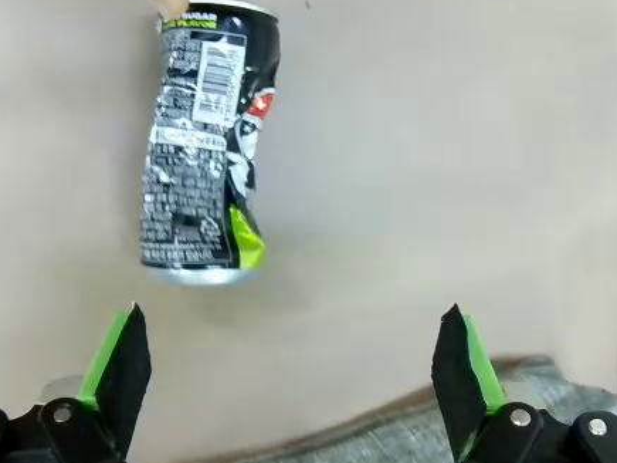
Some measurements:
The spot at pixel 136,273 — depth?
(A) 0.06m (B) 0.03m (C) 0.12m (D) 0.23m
D
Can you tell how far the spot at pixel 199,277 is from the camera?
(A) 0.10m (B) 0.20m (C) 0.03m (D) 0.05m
B
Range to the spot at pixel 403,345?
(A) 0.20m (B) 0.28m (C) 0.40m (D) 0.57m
B
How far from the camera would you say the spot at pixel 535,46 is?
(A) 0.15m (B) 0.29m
B
